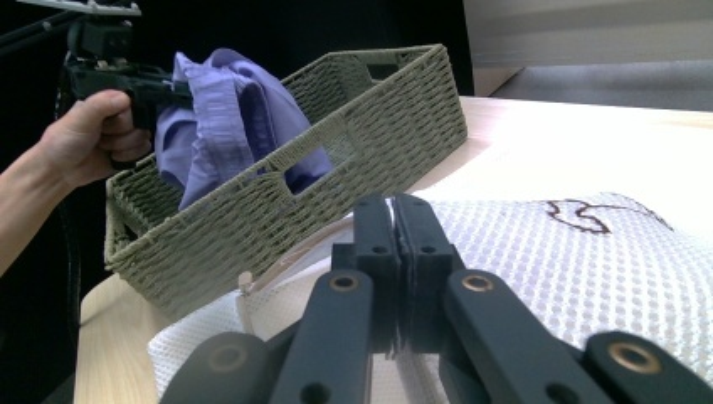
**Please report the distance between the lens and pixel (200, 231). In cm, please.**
I'd say 31 cm.

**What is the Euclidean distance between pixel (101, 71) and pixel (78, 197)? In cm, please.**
That's roughly 85 cm.

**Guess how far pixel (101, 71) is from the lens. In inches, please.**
Roughly 14 in from the viewpoint.

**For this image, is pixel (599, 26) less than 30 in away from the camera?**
No.

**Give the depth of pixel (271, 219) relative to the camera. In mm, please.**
340 mm.

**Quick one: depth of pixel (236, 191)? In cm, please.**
About 32 cm from the camera.

